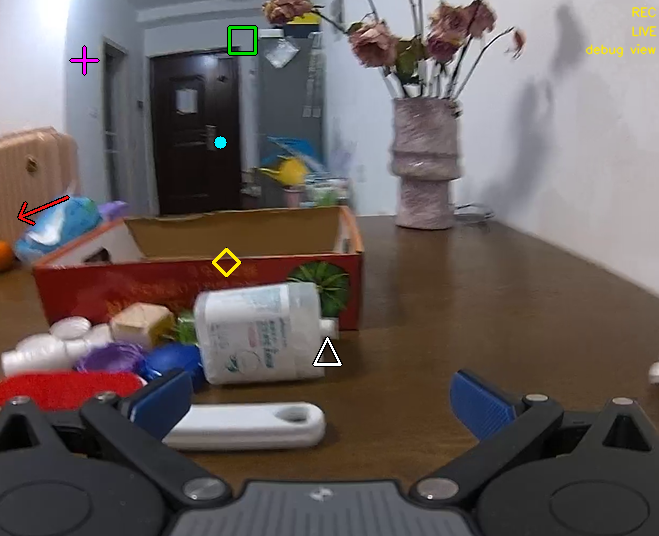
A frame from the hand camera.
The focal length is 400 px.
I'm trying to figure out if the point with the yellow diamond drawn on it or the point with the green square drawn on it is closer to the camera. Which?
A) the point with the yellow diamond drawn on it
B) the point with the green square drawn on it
A)
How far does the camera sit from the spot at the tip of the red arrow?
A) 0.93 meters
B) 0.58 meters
B)
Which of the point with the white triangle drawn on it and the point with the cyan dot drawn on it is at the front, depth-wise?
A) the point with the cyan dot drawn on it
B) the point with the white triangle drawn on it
B)
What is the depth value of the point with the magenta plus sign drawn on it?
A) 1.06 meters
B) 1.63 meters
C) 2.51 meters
C)
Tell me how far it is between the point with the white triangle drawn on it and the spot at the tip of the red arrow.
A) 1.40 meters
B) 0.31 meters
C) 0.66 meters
C)
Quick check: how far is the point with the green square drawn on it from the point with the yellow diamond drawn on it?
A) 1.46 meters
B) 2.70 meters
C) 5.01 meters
C)
